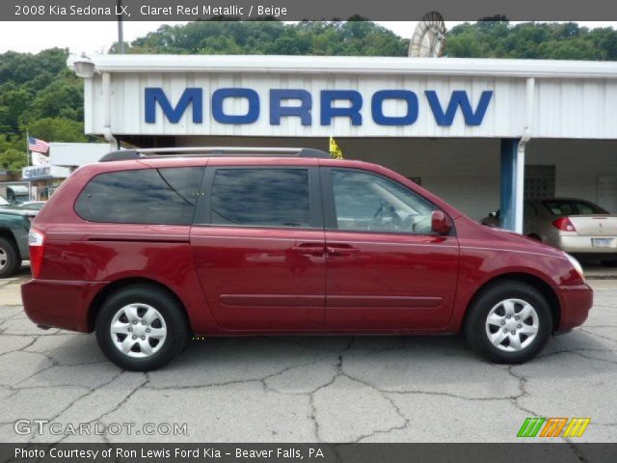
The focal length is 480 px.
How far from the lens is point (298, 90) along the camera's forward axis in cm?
871

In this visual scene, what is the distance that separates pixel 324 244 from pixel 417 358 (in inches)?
53.2

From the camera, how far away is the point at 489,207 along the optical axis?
13711 mm

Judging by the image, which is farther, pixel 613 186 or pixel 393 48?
pixel 393 48

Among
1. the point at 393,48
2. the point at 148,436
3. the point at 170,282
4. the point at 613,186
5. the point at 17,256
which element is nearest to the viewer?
the point at 148,436

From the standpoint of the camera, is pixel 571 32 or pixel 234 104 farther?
pixel 571 32

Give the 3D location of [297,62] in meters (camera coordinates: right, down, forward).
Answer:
(-0.20, -3.00, 8.49)

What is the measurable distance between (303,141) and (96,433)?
1133 centimetres

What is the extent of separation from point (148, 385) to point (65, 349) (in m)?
1.34

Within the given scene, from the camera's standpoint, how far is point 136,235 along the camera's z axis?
146 inches

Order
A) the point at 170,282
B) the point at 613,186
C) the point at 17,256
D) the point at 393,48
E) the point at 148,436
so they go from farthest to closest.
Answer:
the point at 393,48 > the point at 613,186 > the point at 17,256 > the point at 170,282 > the point at 148,436

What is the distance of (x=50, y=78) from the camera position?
7531 centimetres

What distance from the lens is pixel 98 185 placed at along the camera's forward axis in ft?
12.7

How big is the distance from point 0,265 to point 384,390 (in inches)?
296

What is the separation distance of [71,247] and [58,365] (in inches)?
43.3

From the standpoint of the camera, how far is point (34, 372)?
3.88 metres

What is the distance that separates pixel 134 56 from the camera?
8297mm

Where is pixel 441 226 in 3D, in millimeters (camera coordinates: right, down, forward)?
(1036, -41, 3746)

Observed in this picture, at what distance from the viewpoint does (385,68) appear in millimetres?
8617

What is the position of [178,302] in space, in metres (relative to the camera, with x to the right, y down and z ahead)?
(-1.03, 0.56, 3.82)

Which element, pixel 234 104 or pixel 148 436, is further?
pixel 234 104

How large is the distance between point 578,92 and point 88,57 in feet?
28.7

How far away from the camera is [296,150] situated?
4.18 m
